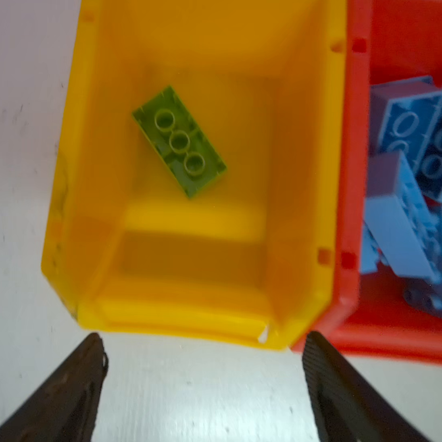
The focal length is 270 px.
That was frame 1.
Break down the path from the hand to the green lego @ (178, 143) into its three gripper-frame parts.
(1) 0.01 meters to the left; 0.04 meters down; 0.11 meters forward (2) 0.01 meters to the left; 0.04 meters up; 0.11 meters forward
(2) 0.01 meters to the left; 0.04 meters up; 0.11 meters forward
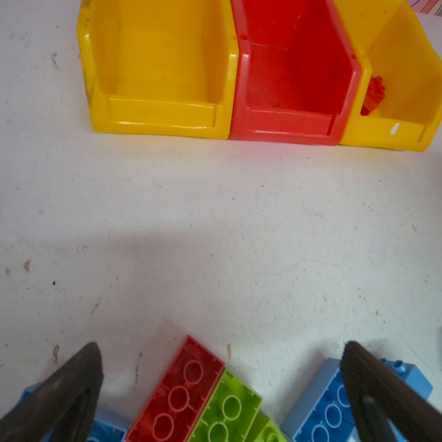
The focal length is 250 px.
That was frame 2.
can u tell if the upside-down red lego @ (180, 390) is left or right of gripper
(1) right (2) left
(2) left
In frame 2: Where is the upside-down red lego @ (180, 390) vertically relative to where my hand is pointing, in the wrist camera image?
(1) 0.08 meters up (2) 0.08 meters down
(2) 0.08 meters down
